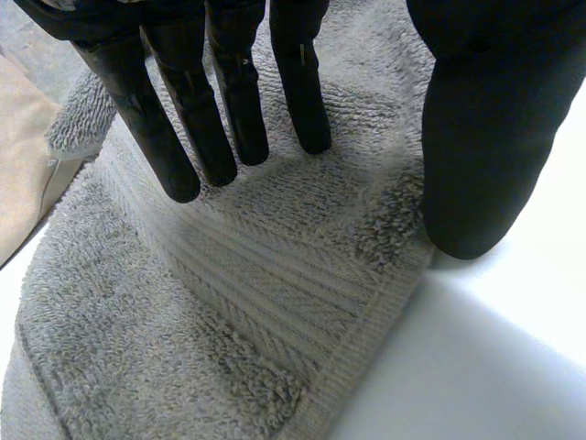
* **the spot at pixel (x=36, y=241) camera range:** 25.3 cm
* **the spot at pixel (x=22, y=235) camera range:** 24.9 cm
